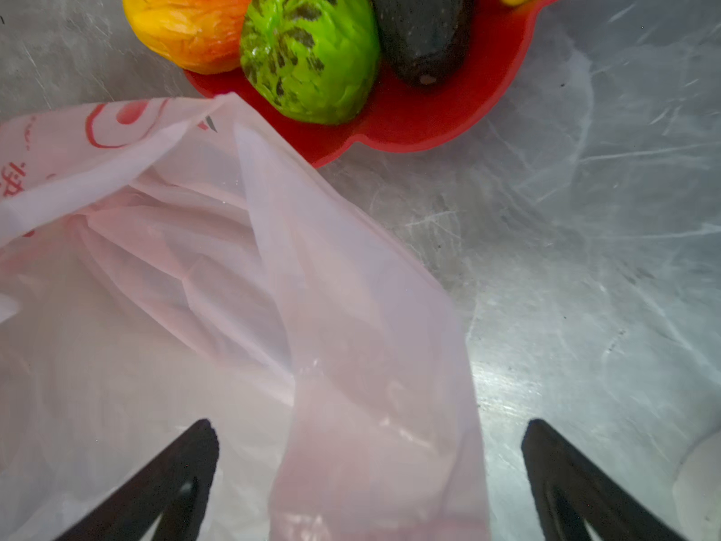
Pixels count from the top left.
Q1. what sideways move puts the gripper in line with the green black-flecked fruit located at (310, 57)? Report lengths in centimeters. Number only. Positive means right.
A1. -2.6

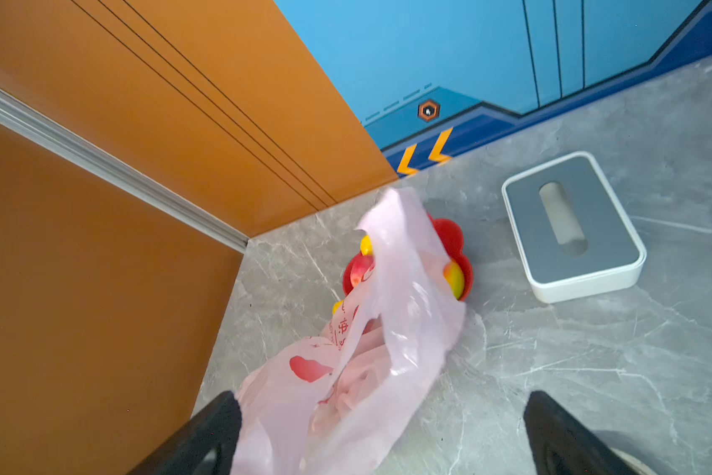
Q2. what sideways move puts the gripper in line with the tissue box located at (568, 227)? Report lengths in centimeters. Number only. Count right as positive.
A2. 24.4

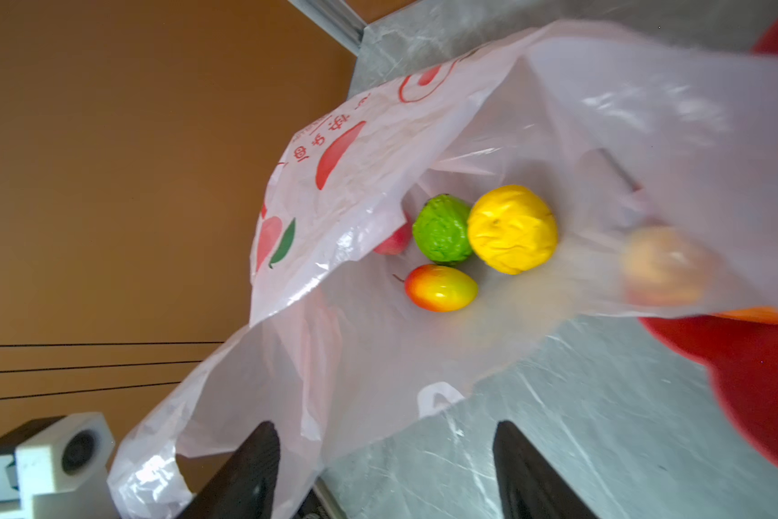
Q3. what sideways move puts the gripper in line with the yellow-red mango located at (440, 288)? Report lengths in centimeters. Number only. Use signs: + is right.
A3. 5.3

